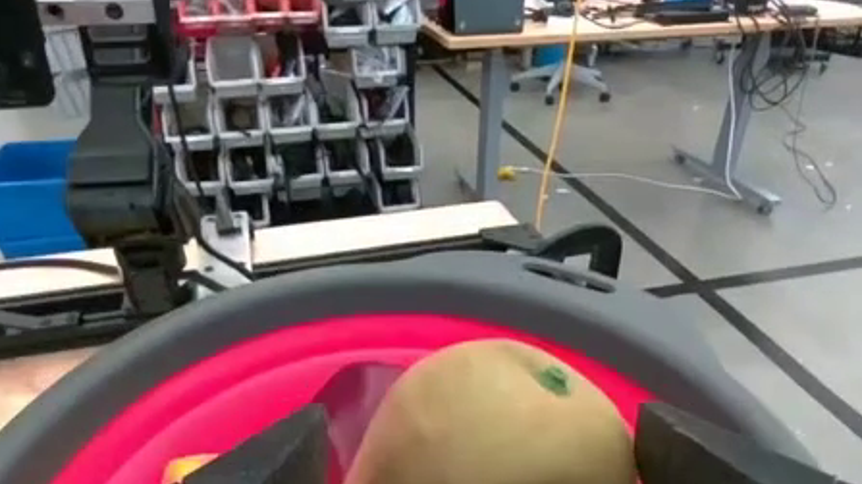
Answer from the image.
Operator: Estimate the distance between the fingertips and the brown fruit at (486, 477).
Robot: 0.5 inches
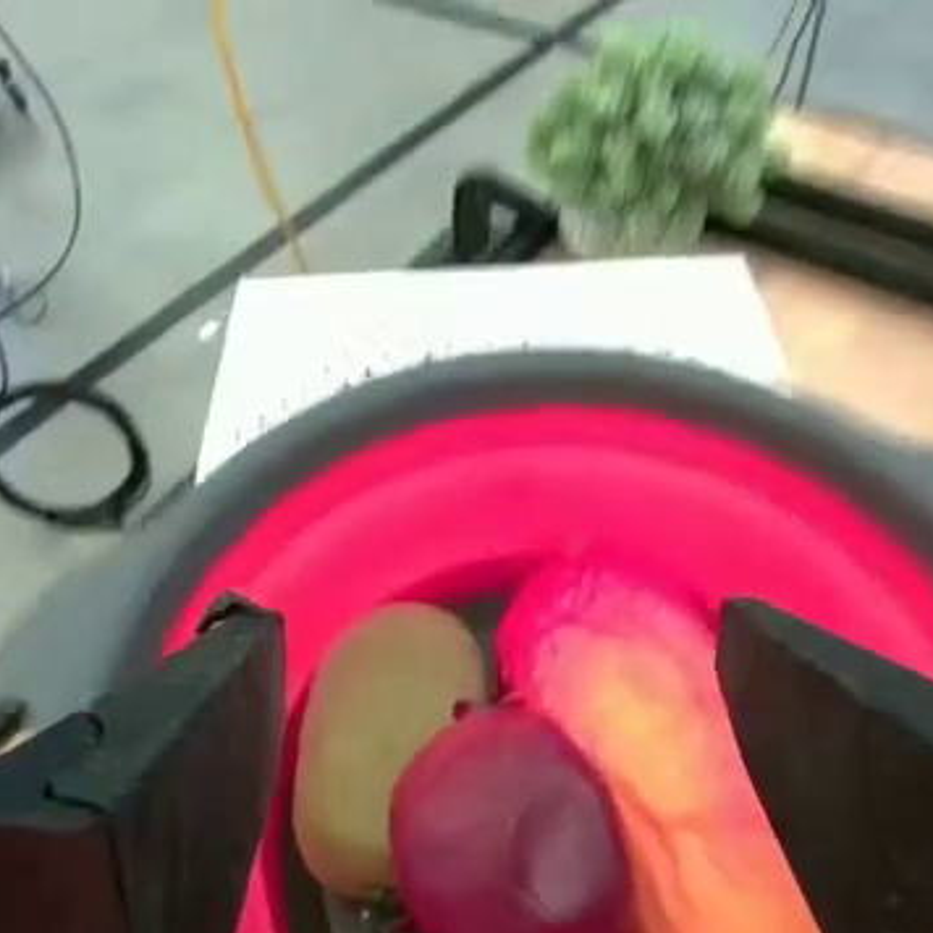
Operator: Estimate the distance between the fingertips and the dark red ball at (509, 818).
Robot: 2.0 inches
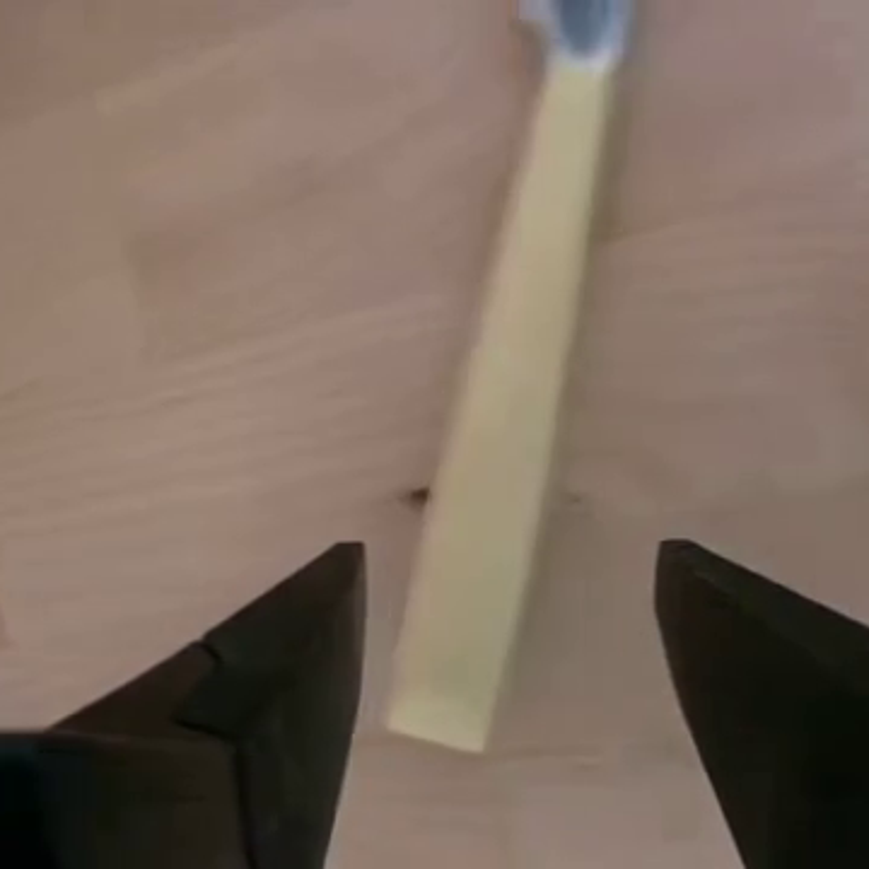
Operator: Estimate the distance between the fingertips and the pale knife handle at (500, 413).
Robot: 1.4 inches
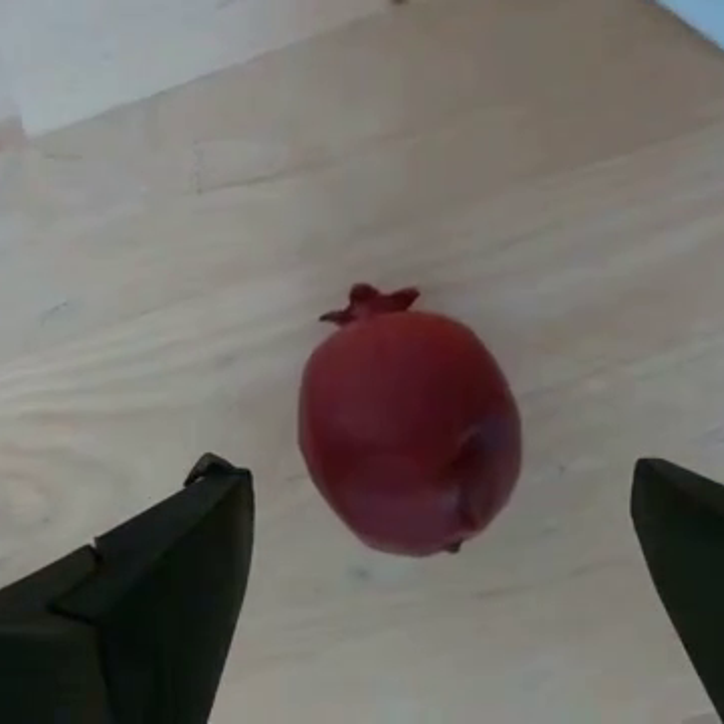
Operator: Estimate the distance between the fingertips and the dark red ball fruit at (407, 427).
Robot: 0.6 inches
